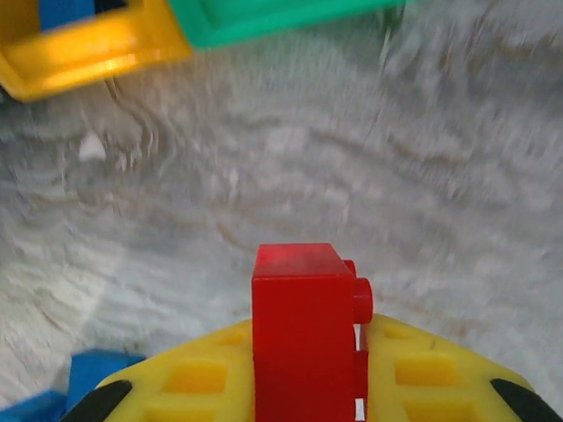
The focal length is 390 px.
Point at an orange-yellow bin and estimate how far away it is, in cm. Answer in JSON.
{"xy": [35, 64], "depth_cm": 21.8}
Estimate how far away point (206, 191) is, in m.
0.22
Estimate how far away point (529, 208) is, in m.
0.18
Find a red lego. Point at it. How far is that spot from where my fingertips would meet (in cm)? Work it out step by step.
Where the fingertips would meet: pixel (310, 337), depth ≈ 9.3 cm
Red lego: pixel (309, 298), depth ≈ 7.4 cm
Ahead = object depth − fingertip depth = 7.4 − 9.3 = -1.9 cm
Right of the fingertips ≈ 0.0 cm
Down from the fingertips ≈ -1.5 cm
Distance = √(ahead² + right² + down²) = √((-1.9)² + 0.0² + (-1.5)²) = 2.4 cm
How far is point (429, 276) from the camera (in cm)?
18.5
